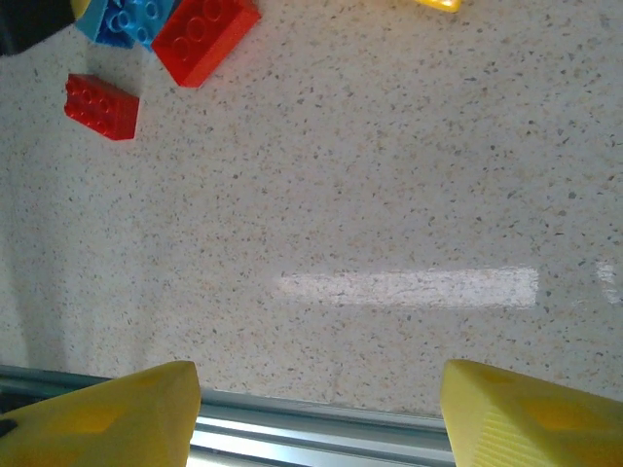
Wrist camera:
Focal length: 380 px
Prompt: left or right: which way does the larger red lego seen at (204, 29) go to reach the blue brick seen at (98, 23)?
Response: left

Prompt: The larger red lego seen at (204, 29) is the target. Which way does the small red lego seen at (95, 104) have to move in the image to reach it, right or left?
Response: right

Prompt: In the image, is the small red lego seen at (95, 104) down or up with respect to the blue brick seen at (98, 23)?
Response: down

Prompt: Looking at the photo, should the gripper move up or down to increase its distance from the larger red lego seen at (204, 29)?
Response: down

